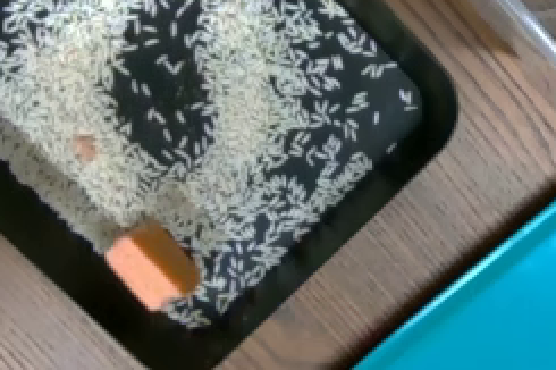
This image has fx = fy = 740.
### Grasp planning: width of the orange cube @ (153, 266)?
1.4 in

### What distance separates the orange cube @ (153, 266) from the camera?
12.7 in

